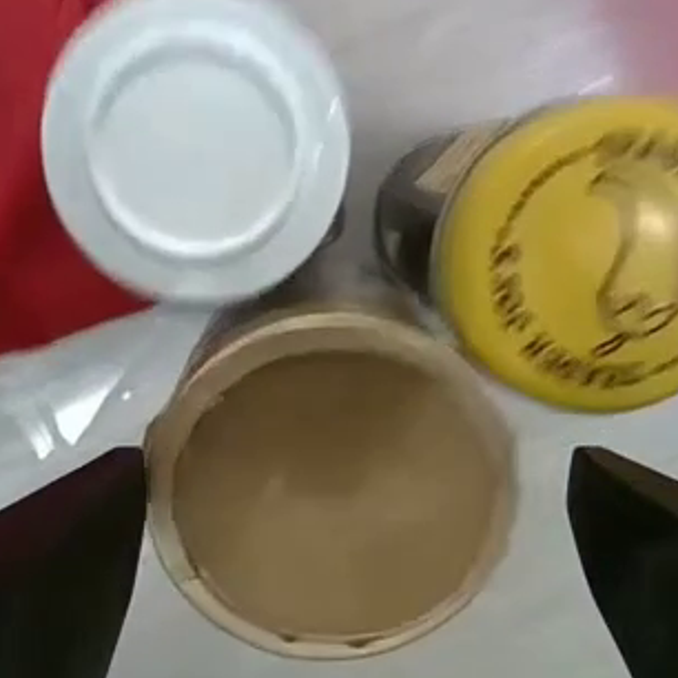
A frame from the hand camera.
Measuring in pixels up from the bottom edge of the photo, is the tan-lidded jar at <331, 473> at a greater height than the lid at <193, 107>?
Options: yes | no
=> no
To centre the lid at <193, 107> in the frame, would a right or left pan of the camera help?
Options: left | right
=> left
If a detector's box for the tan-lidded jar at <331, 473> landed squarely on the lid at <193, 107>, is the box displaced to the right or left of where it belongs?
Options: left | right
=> left
